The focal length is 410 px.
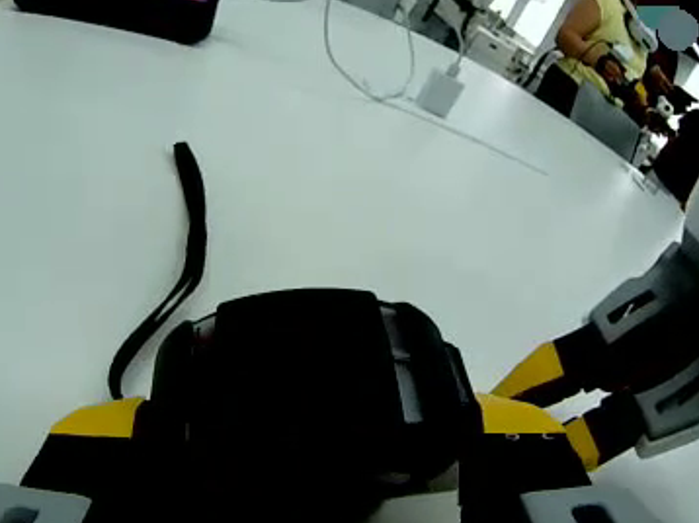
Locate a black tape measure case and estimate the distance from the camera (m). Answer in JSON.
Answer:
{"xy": [303, 404], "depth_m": 0.077}

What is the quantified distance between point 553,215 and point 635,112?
1.265m

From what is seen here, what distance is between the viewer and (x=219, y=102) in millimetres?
299

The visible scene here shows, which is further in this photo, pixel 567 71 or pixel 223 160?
pixel 567 71

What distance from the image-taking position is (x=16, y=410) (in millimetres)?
105

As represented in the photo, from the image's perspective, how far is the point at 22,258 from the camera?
143 millimetres

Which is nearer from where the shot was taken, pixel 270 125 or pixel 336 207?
pixel 336 207

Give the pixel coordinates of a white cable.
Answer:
(391,61)

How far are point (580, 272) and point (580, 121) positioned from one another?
118.4 cm

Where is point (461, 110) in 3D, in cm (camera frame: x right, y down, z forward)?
(17.3, -22.3, 57.7)

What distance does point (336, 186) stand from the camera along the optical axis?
28.6cm

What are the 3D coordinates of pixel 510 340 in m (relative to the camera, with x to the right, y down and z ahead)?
(0.105, 0.054, 0.254)

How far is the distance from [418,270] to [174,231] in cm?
15.0

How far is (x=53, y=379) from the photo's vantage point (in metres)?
0.121

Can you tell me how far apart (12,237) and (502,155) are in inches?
21.11

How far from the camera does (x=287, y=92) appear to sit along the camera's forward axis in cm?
36.3

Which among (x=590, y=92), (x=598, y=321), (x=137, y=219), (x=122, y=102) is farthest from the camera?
(x=590, y=92)

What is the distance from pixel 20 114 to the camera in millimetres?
191

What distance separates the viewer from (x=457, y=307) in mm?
253
